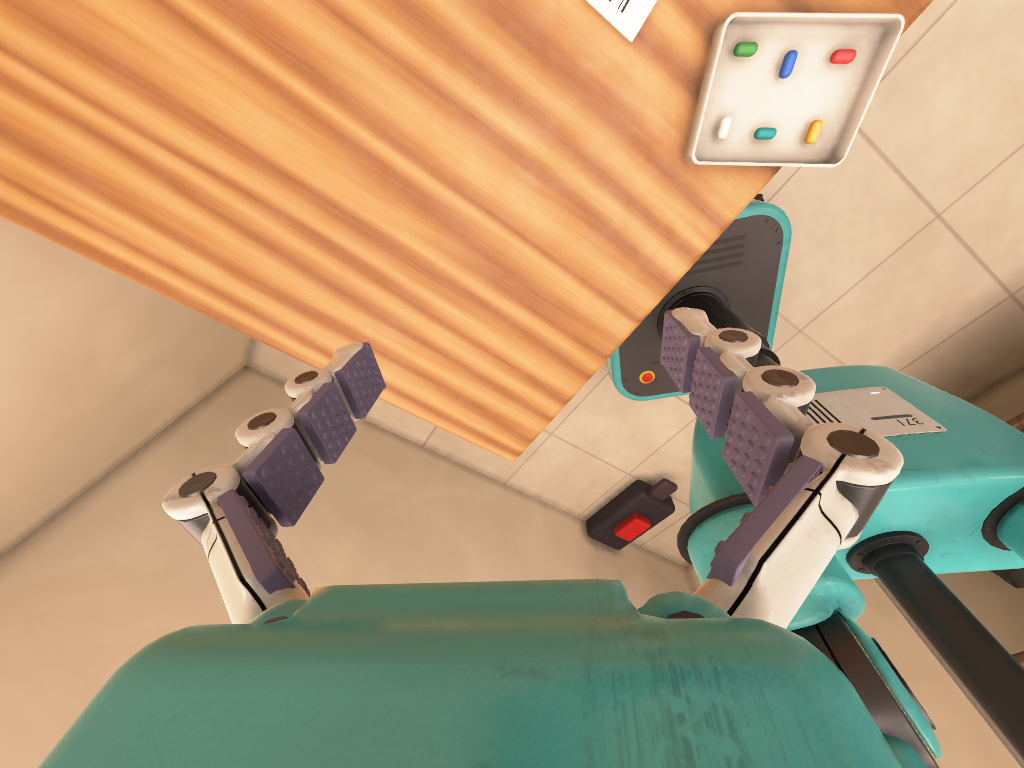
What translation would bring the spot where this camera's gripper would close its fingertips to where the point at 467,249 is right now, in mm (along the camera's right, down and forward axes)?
(-55, -151, 296)

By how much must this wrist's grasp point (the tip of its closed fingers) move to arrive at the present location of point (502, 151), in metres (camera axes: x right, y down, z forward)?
(-0.011, -0.234, 0.239)

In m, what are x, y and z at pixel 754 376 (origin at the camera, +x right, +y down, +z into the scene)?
(0.062, -0.002, 0.093)

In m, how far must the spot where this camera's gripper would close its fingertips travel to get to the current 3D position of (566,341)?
0.37

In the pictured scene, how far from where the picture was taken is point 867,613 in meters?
1.40

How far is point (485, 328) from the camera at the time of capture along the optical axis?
1.650 feet

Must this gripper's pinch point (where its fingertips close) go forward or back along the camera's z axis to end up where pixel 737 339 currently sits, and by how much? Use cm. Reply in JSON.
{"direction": "back", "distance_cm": 4.0}

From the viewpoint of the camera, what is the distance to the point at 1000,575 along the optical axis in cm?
109.0

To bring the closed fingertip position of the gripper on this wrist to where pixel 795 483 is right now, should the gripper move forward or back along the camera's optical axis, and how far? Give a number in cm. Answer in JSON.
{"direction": "back", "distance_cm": 8.2}

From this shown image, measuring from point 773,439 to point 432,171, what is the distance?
0.43m

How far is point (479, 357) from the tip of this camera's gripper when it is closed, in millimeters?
384

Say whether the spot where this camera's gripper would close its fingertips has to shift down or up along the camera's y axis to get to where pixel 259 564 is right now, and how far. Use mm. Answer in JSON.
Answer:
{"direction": "down", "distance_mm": 47}

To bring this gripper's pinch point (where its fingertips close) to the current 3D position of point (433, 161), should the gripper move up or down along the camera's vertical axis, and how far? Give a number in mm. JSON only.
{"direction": "up", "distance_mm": 228}

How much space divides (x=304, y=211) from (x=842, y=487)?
524 mm

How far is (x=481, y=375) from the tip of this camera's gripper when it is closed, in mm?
400

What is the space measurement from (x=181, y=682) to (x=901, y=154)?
162.2cm

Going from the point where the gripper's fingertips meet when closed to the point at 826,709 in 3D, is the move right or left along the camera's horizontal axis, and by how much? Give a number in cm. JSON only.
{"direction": "right", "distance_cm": 2.6}

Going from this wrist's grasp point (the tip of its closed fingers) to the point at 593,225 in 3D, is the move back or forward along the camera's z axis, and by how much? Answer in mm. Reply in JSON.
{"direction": "forward", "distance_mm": 275}

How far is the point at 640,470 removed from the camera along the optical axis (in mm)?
1730

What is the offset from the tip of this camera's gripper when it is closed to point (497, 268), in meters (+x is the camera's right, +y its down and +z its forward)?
(-0.019, -0.131, 0.308)
